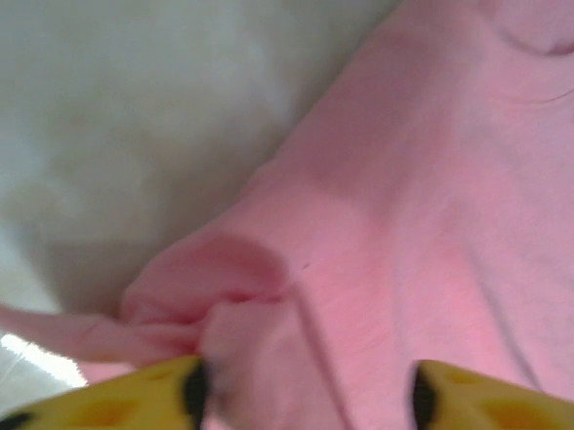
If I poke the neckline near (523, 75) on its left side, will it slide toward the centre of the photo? no
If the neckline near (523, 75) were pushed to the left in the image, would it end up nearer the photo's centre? yes
